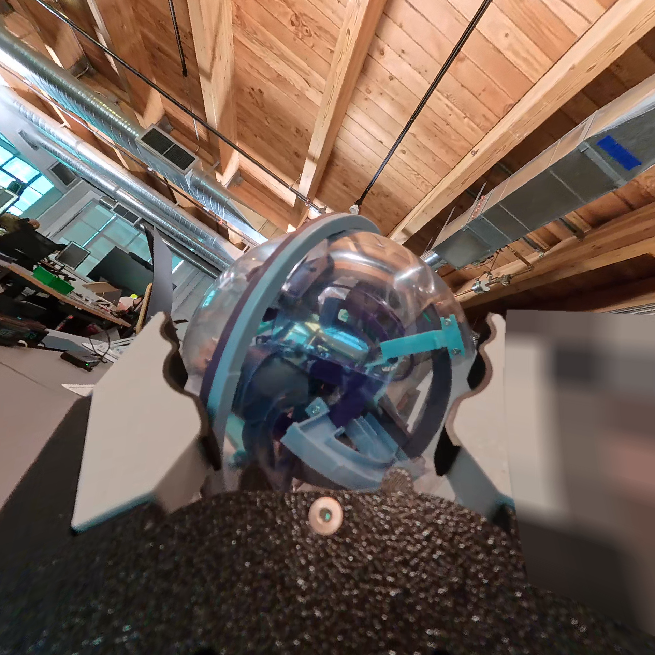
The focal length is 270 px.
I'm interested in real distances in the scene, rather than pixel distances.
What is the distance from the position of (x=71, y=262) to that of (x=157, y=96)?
8.189 ft

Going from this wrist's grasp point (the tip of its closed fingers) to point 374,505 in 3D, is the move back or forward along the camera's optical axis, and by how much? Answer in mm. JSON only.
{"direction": "back", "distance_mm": 101}

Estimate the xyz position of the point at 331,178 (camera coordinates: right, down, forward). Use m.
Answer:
(0.053, -1.847, 3.400)

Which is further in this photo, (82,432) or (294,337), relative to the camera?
(294,337)

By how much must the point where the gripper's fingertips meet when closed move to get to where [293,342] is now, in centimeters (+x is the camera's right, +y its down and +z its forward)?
(-1.5, 2.1, -3.5)

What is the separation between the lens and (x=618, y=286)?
2.626 m

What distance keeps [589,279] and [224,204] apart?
13.845 feet

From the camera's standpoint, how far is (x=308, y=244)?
11.9 cm

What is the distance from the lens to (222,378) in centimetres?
9.8

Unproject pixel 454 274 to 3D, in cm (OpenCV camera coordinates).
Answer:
(168.2, -69.8, 363.7)

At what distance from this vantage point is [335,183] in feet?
11.317

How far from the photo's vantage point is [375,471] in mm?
118

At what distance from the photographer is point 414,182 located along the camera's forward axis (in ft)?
9.348

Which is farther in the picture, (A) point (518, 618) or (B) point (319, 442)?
(B) point (319, 442)

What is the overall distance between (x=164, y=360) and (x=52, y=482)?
0.040 m

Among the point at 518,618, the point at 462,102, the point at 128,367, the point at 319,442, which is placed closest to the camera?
the point at 518,618

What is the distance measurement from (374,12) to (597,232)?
2.342 m

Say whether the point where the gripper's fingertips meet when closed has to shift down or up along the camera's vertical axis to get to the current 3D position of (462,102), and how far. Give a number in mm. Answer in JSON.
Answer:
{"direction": "up", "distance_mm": 1685}

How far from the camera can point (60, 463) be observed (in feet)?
0.203

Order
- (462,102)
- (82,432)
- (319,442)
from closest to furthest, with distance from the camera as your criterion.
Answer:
(82,432)
(319,442)
(462,102)

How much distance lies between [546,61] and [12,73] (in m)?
7.729

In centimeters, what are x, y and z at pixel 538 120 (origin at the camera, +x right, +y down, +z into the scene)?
(126.8, -124.3, 165.1)

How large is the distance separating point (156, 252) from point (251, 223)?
9.356ft

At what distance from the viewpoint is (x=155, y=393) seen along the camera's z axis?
3.13 inches

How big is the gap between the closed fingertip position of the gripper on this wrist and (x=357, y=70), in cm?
283.1

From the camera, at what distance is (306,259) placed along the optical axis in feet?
0.407

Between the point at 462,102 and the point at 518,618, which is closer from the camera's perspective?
the point at 518,618
